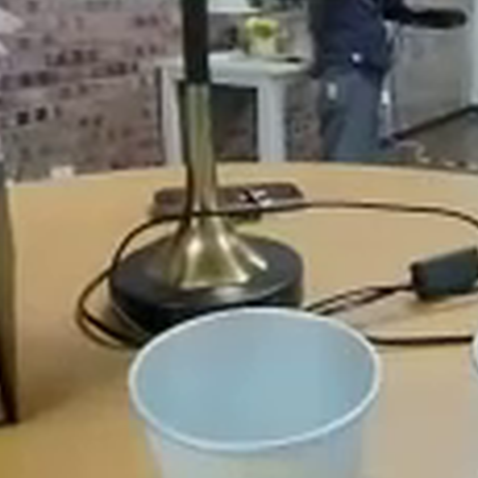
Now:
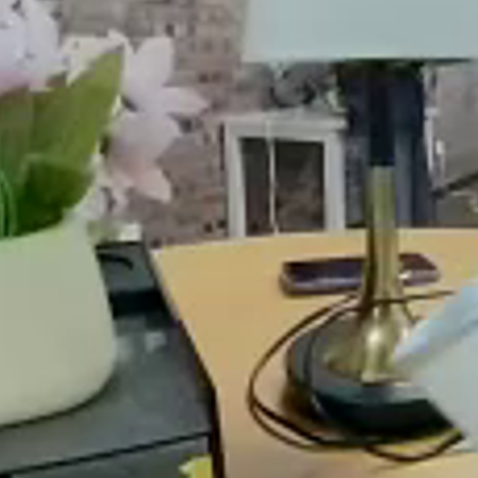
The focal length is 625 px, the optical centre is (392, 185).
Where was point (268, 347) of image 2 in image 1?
[110, 262]
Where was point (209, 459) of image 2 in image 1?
out of view
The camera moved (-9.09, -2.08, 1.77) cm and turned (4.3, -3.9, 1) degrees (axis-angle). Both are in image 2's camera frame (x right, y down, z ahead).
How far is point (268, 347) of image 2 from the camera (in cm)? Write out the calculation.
Same point in image 1: (110, 262)
Lens distortion: too large to triangulate
Depth: about 45.7 cm
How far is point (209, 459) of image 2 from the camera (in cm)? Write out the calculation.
Same point in image 1: out of view, so can't triangulate
Depth: about 24.0 cm
